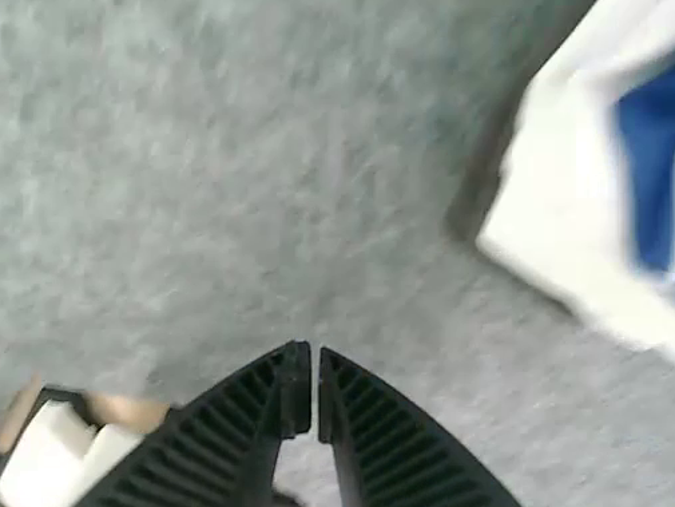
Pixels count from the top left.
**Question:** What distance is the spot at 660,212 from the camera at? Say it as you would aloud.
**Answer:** One hundred sixteen millimetres.

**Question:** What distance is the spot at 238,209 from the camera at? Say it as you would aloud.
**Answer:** One hundred ninety-nine millimetres.

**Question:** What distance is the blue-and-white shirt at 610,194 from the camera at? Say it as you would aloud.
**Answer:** One hundred nineteen millimetres.

